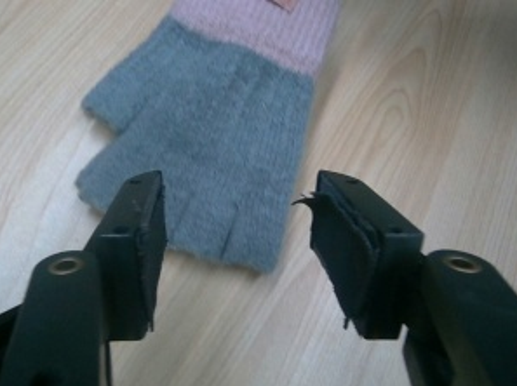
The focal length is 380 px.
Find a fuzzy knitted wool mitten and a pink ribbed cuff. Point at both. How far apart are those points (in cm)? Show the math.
Fuzzy knitted wool mitten: at (202, 101), depth ≈ 17.4 cm
Pink ribbed cuff: at (284, 35), depth ≈ 18.2 cm
Difference across the image ≈ 5.2 cm
Depth difference = 18.2 − 17.4 = 0.8 cm
Distance = √(difference across the image² + depth difference²) = √(5.2² + 0.8²) = 5.3 cm
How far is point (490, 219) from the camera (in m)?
0.192
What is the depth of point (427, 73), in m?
0.225
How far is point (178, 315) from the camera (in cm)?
16.3
